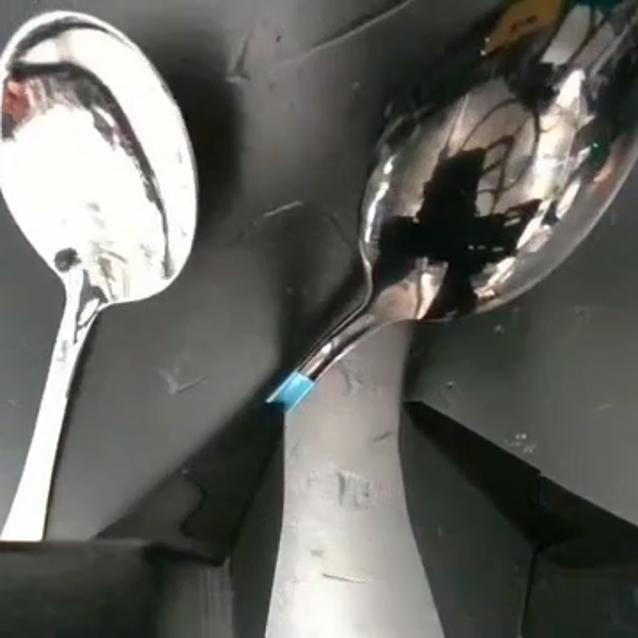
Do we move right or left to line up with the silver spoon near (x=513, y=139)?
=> Right
